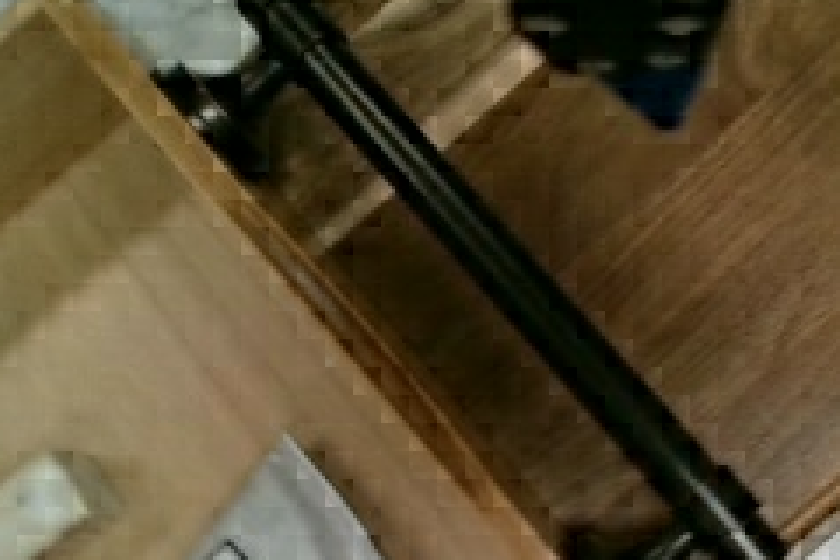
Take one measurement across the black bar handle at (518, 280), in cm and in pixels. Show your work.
Actual span ≈ 1.9 cm
Edge pixels: (495, 302), (537, 265)
Apparent span = √((537 - 495)² + (302 - 265)²) = 56 px
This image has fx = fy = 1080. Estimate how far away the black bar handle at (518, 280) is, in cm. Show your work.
Depth = focal length × actual span / apparent span = 1080 × 1.9 / 56 = 36.6 cm
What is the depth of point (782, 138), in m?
0.438
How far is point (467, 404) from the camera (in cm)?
43.8
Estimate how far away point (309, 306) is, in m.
0.348
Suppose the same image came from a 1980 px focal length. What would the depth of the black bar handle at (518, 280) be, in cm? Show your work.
Depth = focal length × actual span / apparent span = 1980 × 1.9 / 56 = 67.2 cm
